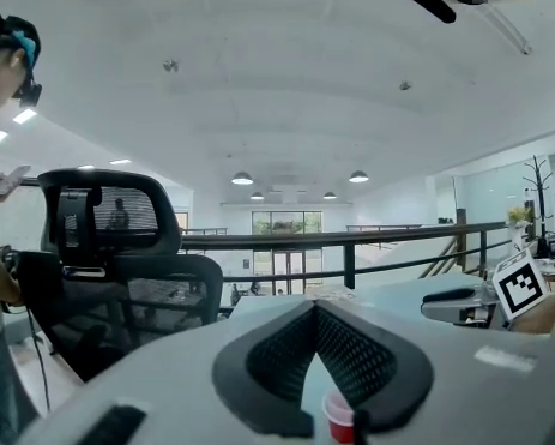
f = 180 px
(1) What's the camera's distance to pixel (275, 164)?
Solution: 5.61m
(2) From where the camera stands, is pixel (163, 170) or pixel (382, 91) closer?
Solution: pixel (382, 91)
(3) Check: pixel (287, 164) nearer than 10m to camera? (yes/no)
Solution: yes
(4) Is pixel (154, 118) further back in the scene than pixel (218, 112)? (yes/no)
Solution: no
